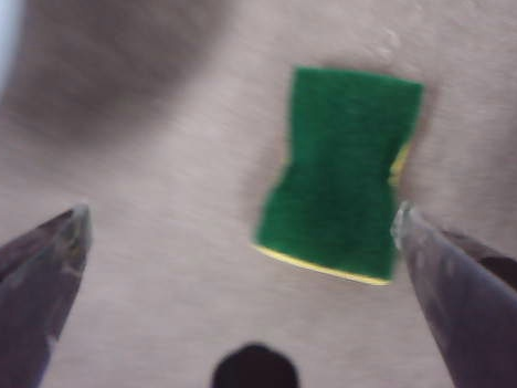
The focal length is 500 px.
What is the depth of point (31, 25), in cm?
34.7
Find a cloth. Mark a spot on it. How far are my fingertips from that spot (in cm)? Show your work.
Where the fingertips would meet: at (246, 217), depth: about 13.4 cm
Cloth: at (340, 172), depth: about 24.6 cm
Ahead = object depth - fingertip depth = 24.6 - 13.4 = 11.2 cm
Right of the fingertips: about 4.6 cm
Down from the fingertips: about 0.0 cm
Distance = sqrt(ahead^2 + right^2 + down^2) = sqrt(11.2^2 + 4.6^2 + 0.0^2) = 12.1 cm
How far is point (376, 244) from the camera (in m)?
0.236
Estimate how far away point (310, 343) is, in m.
0.257
